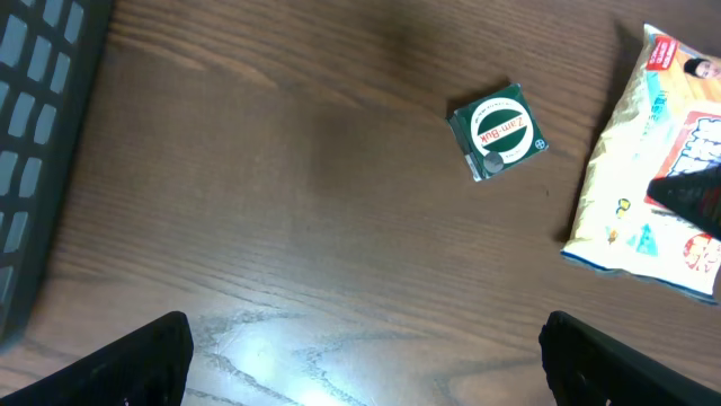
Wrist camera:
side offset from the gripper to the green packet (cm; use signs: + is right) = +11.4
approach-axis distance from the gripper tips to the green packet (cm) = 22.9
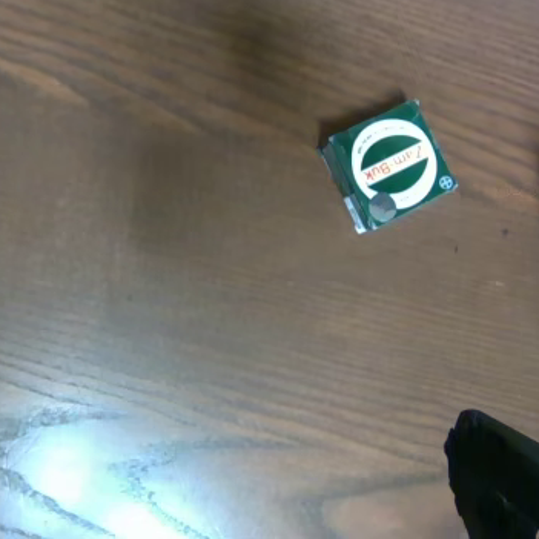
side offset from the gripper to the green packet (cm; use signs: + is right) = +11.2
approach-axis distance from the gripper tips to the green packet (cm) = 23.1
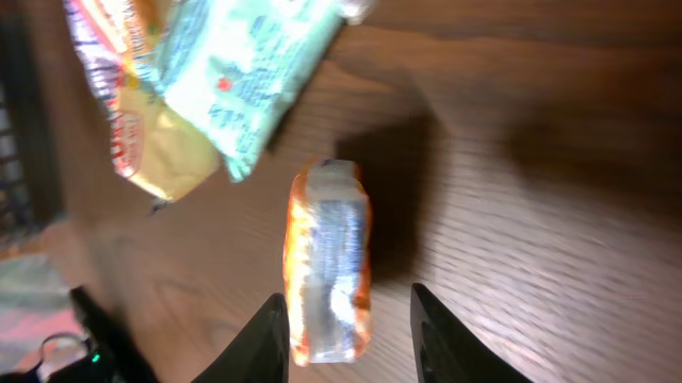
side offset from the gripper to the teal packet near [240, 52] (cm; positive means right) = -4.3
approach-axis distance from the gripper tips to the snack bag near [325, 270] (cm) = 2.0
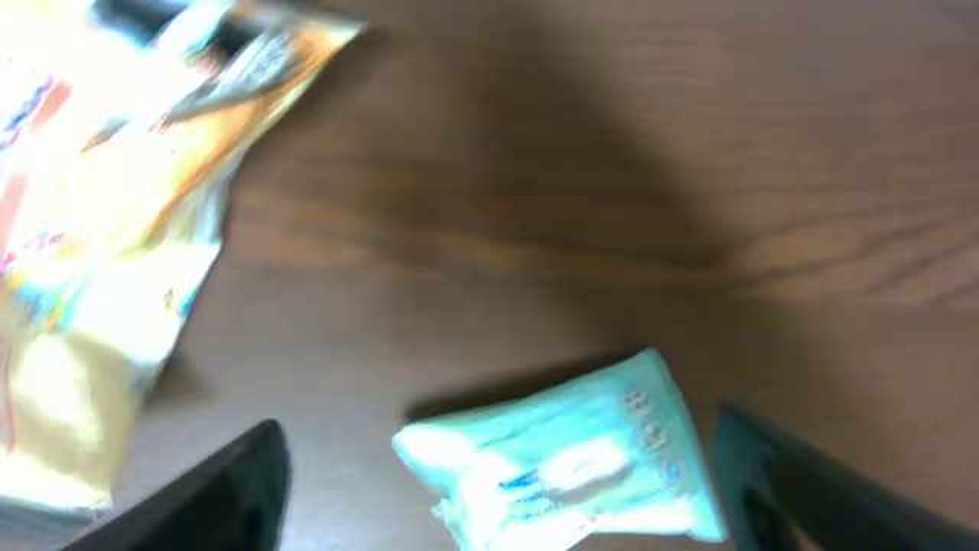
side offset from the gripper to the teal packet (cm; count right as positive) = +2.8
approach-axis distance from the gripper tips to the snack bag near [155, 83] (cm) = 8.3
